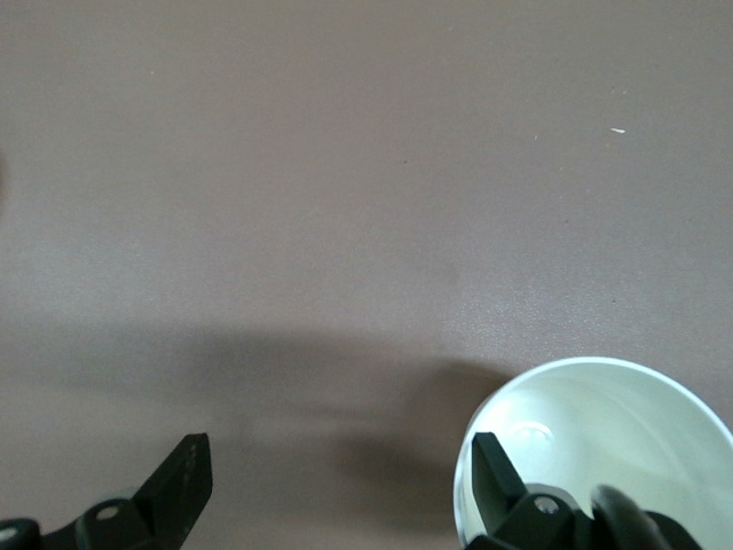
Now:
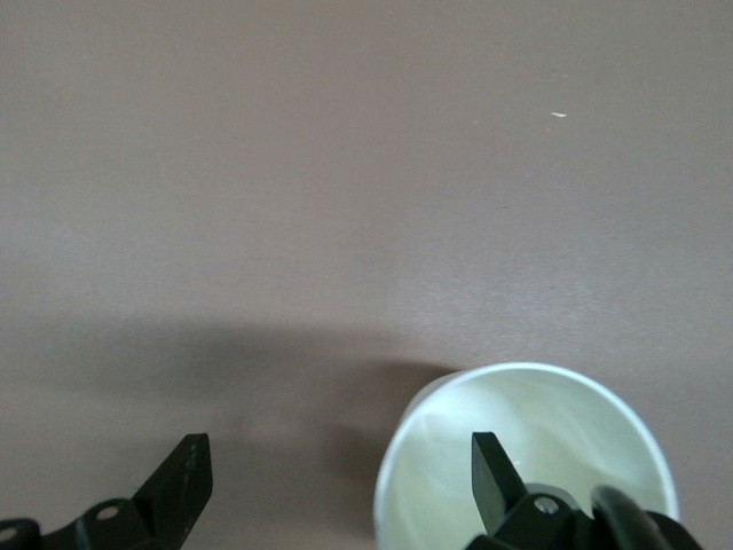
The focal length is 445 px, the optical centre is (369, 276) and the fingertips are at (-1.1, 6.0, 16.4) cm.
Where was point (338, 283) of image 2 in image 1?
[401, 294]
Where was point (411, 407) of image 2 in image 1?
[473, 418]
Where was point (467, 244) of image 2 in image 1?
[529, 257]
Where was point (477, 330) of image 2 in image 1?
[539, 342]
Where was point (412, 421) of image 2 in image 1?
[471, 430]
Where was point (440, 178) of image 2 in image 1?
[502, 192]
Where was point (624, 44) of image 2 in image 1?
[683, 61]
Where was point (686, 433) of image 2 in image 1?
out of view
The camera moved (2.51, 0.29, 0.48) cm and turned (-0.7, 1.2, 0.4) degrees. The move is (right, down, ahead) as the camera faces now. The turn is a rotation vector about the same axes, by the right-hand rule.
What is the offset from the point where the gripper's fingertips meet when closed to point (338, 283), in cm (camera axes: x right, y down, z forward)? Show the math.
In image 1: (401, 294)
Lens distortion: small
With the camera's turn undone = (401, 294) rotated by (0.7, -1.2, -0.4) degrees = (392, 288)
Shift in x = 392 - 338 = 54 px
Pixels from centre = 392 - 369 = 23 px
Depth = (focal length * move right - pixels from centre * move ahead) / shift = (445 * 2.51 - 23 * 0.48) / 54 = (1116.95 - 11.04) / 54 = 1105.91 / 54 = 20.5 cm
Right of the camera = (x - centre x) * depth / focal length = (338 - 369) * 20.5 / 445 = -1.4 cm
Down from the camera = (y - centre y) * depth / focal length = (283 - 276) * 20.5 / 445 = 0.3 cm
From the fingertips = (right, down, depth) - fingertips = (-1.4, 0.3, 20.5) - (-1.1, 6.0, 16.4) = (-0.3, -5.7, 4.1) cm
Between the fingers? no
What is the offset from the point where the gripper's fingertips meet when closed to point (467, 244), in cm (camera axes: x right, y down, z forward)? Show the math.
In image 1: (529, 257)
Lens distortion: small
With the camera's turn undone = (529, 257) rotated by (0.7, -1.2, -0.4) degrees = (518, 251)
Shift in x = 518 - 467 = 51 px
Pixels from centre = 518 - 369 = 149 px
Depth = (focal length * move right - pixels from centre * move ahead) / shift = (445 * 2.51 - 149 * 0.48) / 51 = (1116.95 - 71.52) / 51 = 1045.43 / 51 = 20.5 cm
Right of the camera = (x - centre x) * depth / focal length = (467 - 369) * 20.5 / 445 = 4.5 cm
Down from the camera = (y - centre y) * depth / focal length = (244 - 276) * 20.5 / 445 = -1.5 cm
From the fingertips = (right, down, depth) - fingertips = (4.5, -1.5, 20.5) - (-1.1, 6.0, 16.4) = (5.6, -7.5, 4.1) cm
Between the fingers? no
